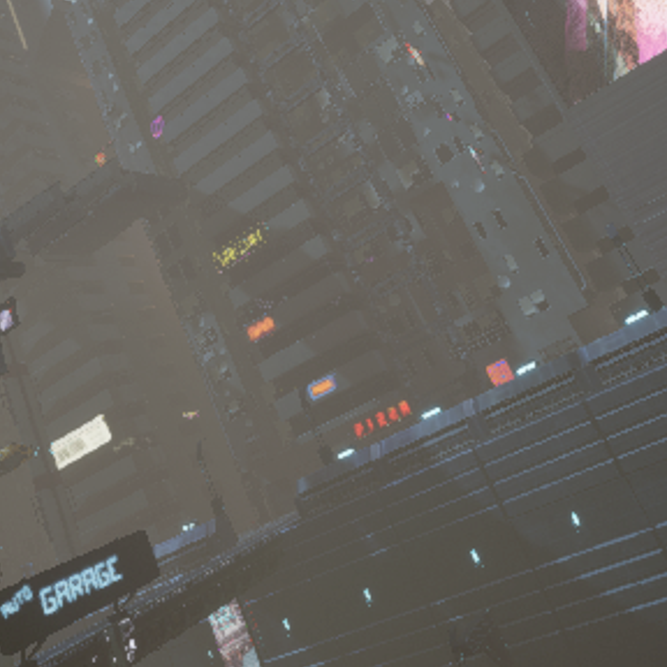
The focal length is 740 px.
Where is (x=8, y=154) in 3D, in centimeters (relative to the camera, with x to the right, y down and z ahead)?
(-3226, -1793, 7058)

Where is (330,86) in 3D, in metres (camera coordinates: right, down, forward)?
(-0.28, -18.26, 52.29)

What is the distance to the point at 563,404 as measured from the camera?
36.8m

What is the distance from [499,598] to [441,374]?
55.9ft

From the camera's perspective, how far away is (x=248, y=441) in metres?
58.1

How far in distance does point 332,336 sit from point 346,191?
10461mm

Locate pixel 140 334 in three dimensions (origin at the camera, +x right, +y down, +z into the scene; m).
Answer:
(-18.74, -0.31, 71.96)

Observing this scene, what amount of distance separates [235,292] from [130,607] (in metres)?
25.5

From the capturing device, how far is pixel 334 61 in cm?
5693

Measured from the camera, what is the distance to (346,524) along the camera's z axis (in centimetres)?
4239

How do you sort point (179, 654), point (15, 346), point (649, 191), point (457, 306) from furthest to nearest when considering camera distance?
point (15, 346)
point (457, 306)
point (179, 654)
point (649, 191)

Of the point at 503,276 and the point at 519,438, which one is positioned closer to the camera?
the point at 519,438

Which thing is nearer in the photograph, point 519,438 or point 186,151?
point 519,438

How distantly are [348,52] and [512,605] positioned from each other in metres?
39.4

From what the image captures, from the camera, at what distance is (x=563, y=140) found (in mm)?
48577

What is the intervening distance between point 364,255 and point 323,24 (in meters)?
18.4

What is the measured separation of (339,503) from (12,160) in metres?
50.7

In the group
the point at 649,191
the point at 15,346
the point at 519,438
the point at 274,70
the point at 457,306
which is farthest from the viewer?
the point at 15,346

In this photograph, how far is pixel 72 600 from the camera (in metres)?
29.3

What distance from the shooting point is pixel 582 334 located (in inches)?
1946

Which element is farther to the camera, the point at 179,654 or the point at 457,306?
the point at 457,306

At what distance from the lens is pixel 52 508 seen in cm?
5772

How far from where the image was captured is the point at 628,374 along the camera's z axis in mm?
36029
